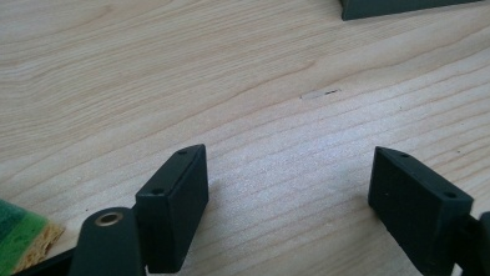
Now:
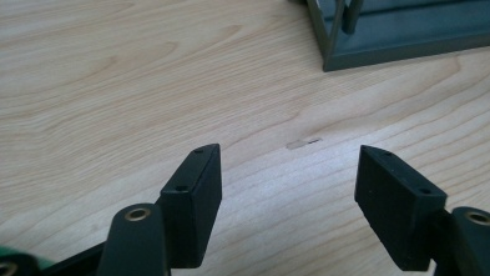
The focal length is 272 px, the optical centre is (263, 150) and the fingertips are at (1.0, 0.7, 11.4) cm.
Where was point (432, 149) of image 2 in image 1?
[471, 101]
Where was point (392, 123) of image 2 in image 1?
[423, 73]
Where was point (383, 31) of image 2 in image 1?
out of view
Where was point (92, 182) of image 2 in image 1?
[80, 132]
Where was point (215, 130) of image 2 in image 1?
[219, 79]
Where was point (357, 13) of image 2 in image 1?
out of view
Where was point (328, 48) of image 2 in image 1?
out of view
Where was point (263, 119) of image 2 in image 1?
[274, 68]
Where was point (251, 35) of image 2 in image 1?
out of view
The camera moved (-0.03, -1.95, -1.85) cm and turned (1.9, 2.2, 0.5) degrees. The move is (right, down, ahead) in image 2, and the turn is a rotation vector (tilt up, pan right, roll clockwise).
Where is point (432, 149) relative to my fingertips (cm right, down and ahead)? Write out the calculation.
Same point in image 1: (471, 101)
Lens distortion: small
Without the rotation = (471, 101) rotated by (-1.9, -2.2, -0.5) degrees = (453, 110)
Disparity in y = 110 − 149 = -39 px
Pixels from centre = 110 − 150 = -40 px
Depth = (focal length × move down − pixels from centre × move ahead) / disparity = (272 × (-1.95) − (-40) × (-1.85)) / (-39) = (-530.4 − 74) / (-39) = -604.4 / (-39) = 15.5 cm
Right of the camera = (x − centre x) × depth / focal length = (432 − 263) × 15.5 / 272 = 9.6 cm
Down from the camera = (y − centre y) × depth / focal length = (149 − 150) × 15.5 / 272 = -0.1 cm
From the fingertips = (right, down, depth) − fingertips = (9.6, -0.1, 15.5) − (1.0, 0.7, 11.4) = (8.6, -0.8, 4.1) cm
Would closing now pinch that exact spot? no
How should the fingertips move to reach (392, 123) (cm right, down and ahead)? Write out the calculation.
Same point in image 1: (423, 73)
Lens distortion: small
Without the rotation = (423, 73) rotated by (-1.9, -2.2, -0.5) degrees = (407, 83)
Disparity in y = 83 − 123 = -40 px
Pixels from centre = 83 − 150 = -67 px
Depth = (focal length × move down − pixels from centre × move ahead) / disparity = (272 × (-1.95) − (-67) × (-1.85)) / (-40) = (-530.4 − 123.95) / (-40) = -654.35 / (-40) = 16.4 cm
Right of the camera = (x − centre x) × depth / focal length = (392 − 263) × 16.4 / 272 = 7.8 cm
Down from the camera = (y − centre y) × depth / focal length = (123 − 150) × 16.4 / 272 = -1.6 cm
From the fingertips = (right, down, depth) − fingertips = (7.8, -1.6, 16.4) − (1.0, 0.7, 11.4) = (6.8, -2.3, 5.0) cm
Would closing now pinch that exact spot? no
